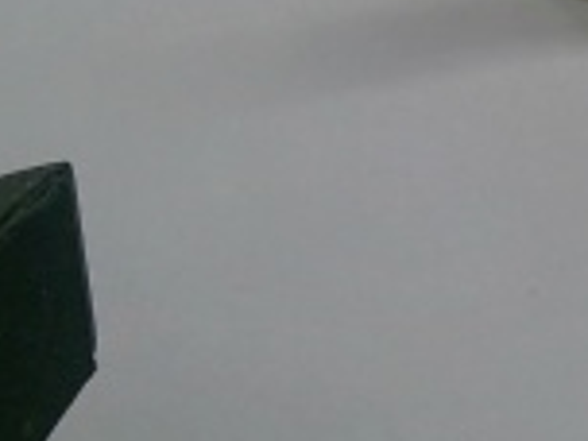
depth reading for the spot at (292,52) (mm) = 305
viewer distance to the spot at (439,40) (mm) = 316
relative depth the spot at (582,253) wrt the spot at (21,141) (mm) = -34
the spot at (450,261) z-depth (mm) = 220
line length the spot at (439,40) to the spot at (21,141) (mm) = 154
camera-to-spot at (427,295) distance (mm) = 210
